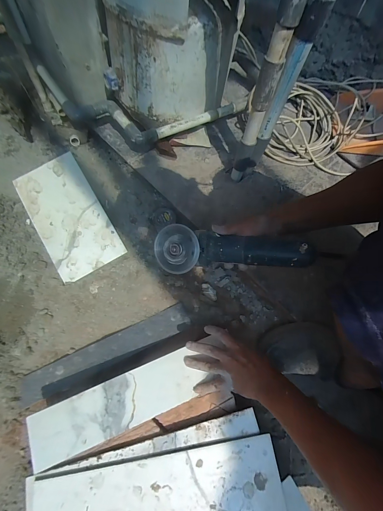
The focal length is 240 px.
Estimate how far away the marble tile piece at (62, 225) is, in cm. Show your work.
Edges: (42, 165), (96, 270)
Physical size ≈ 29.3 cm
Apparent size = √((96 − 42)² + (270 − 165)²) = 118 px
Depth = focal length × physical size / apparent size = 240 × 29.3 / 118 = 59.6 cm
